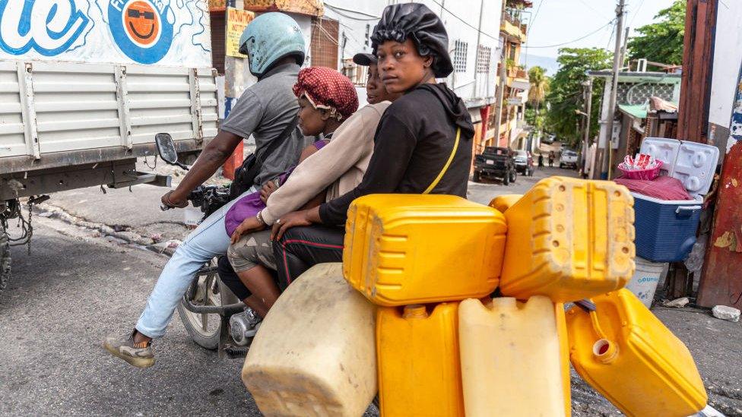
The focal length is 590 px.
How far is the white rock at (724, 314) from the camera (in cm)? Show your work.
Edge pixels: (710, 310), (740, 316)
Real size ~ 25.2 cm
Size in pixels = sqrt((740 - 710)**2 + (316 - 310)**2) = 31 px
Depth = focal length * real size / size in pixels = 590 * 25.2 / 31 = 479.6 cm
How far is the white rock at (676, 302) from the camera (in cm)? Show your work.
Edge pixels: (663, 305), (689, 300)
Real size ~ 24.3 cm
Size in pixels = sqrt((689 - 663)**2 + (305 - 300)**2) = 26 px
Depth = focal length * real size / size in pixels = 590 * 24.3 / 26 = 551.4 cm
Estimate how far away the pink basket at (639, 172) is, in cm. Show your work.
Edge pixels: (617, 168), (662, 165)
Real size ~ 38.8 cm
Size in pixels = sqrt((662 - 617)**2 + (168 - 165)**2) = 45 px
Depth = focal length * real size / size in pixels = 590 * 38.8 / 45 = 508.7 cm
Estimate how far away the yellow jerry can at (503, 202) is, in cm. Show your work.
Edge pixels: (488, 205), (522, 195)
Real size ~ 12.2 cm
Size in pixels = sqrt((522 - 488)**2 + (205 - 195)**2) = 35 px
Depth = focal length * real size / size in pixels = 590 * 12.2 / 35 = 205.7 cm
